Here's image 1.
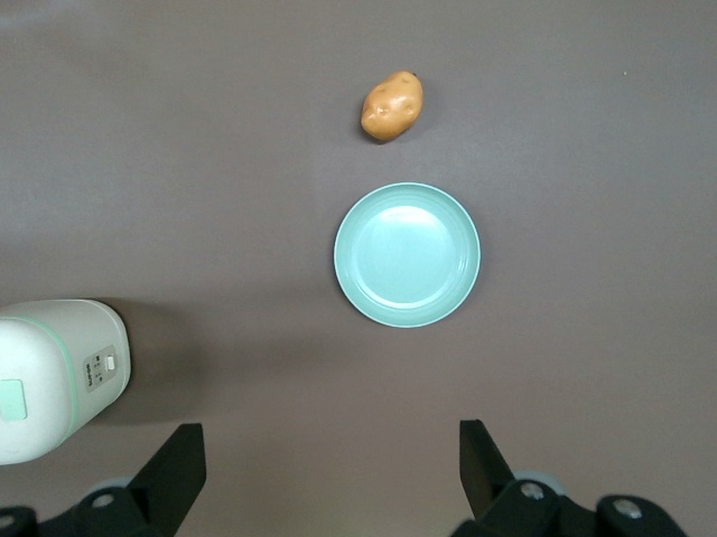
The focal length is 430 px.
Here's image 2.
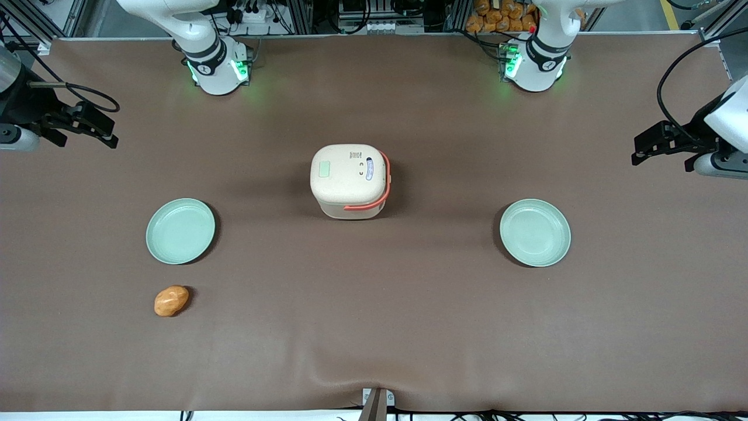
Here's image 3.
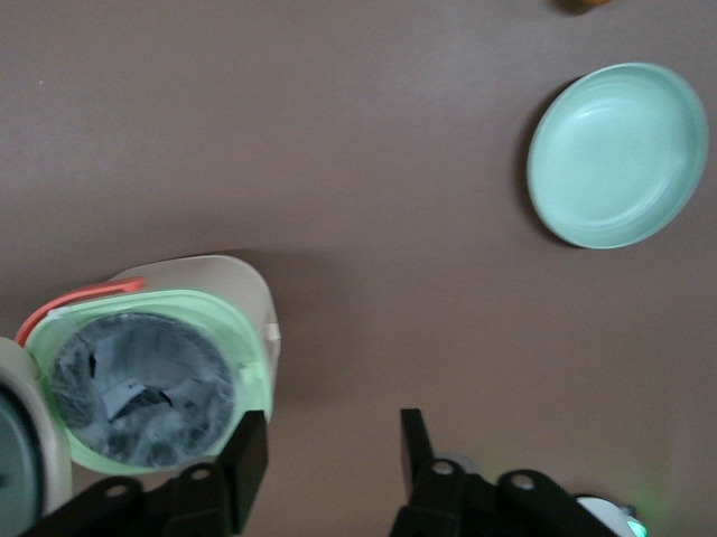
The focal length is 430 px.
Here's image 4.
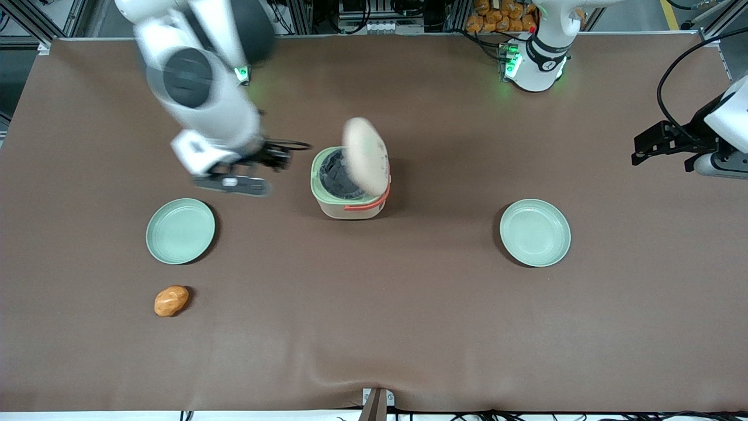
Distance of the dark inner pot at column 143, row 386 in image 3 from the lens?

33.4 cm

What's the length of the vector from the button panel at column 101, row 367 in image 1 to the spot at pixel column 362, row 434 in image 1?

36.5 cm

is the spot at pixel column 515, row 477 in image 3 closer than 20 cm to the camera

yes

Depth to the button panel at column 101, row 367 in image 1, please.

53.8 cm

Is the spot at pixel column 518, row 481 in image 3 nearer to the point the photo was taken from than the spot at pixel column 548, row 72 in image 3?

yes

